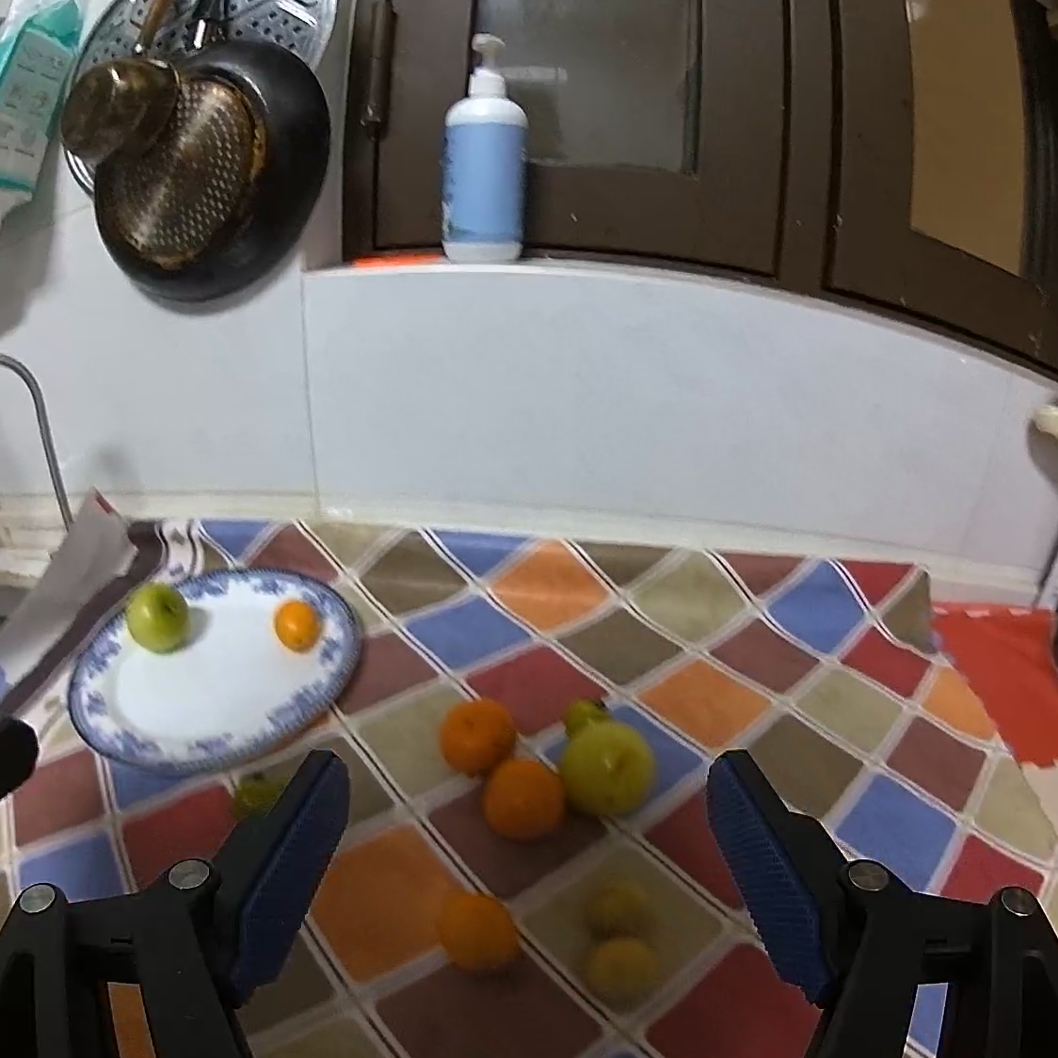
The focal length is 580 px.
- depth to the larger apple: 10.2 in.
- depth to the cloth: 14.2 in.
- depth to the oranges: 9.9 in.
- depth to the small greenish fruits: 7.5 in.
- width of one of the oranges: 1.6 in.
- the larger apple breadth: 1.8 in.
